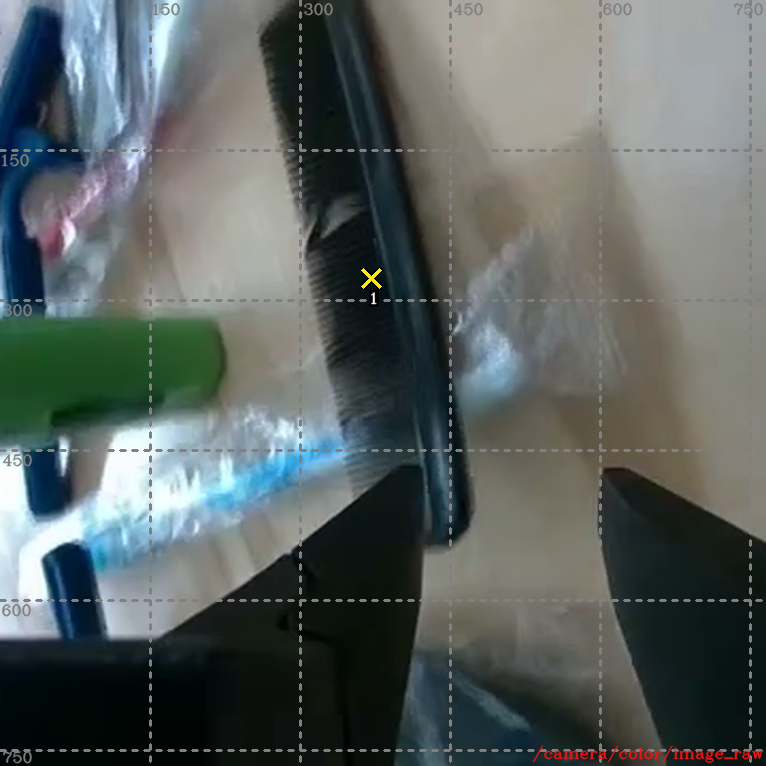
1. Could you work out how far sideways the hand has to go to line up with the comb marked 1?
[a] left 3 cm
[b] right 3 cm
a
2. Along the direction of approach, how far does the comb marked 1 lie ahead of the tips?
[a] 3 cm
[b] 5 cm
b
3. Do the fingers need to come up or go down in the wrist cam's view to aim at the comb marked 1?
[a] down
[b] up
b
